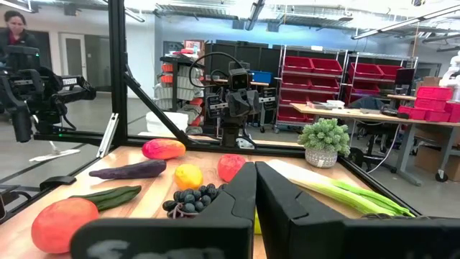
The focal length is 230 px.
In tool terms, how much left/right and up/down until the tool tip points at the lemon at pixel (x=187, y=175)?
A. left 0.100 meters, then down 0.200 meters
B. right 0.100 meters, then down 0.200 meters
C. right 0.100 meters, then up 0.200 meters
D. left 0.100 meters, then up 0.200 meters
A
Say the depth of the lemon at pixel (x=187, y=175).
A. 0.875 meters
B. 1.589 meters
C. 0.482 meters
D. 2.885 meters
C
